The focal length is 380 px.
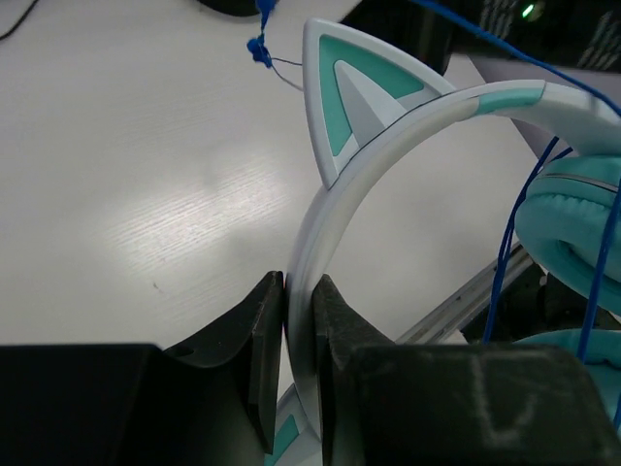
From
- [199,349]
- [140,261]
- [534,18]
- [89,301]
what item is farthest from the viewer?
[140,261]

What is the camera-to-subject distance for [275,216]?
451 mm

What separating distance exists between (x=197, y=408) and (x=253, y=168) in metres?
0.43

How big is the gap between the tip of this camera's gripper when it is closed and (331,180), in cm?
5.1

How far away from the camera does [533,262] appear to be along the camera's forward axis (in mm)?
575

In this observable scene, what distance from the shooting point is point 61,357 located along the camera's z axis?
34mm

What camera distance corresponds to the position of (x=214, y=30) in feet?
1.66

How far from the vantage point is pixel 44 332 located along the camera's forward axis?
33.0 cm

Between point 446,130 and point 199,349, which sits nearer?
point 199,349

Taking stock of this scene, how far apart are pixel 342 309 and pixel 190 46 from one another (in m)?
0.49

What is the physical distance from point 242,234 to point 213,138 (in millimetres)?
124

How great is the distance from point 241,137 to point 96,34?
20.3 cm

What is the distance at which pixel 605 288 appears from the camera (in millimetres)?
148

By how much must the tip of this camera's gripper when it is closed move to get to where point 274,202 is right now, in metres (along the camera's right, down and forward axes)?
(-0.041, -0.059, 0.307)

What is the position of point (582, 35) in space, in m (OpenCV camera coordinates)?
(0.146, -0.110, 0.203)

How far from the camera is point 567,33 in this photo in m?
0.20

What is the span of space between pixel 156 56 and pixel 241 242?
255mm

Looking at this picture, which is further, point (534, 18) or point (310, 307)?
point (534, 18)

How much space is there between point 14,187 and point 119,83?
162 millimetres

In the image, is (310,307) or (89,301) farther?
(89,301)

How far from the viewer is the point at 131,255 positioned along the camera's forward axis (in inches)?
14.87

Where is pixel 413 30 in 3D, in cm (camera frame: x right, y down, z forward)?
(6.0, -12.4, 22.5)

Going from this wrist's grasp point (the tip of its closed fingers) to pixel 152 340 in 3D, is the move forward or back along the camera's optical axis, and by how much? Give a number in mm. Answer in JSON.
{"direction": "forward", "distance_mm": 212}

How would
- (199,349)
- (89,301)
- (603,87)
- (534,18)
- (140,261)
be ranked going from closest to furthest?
(199,349), (534,18), (89,301), (140,261), (603,87)

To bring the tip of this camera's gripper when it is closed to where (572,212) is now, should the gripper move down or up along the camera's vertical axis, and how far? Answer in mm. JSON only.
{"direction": "up", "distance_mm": 26}

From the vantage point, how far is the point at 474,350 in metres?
0.03

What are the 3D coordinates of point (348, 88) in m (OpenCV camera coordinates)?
(0.010, -0.043, 0.109)
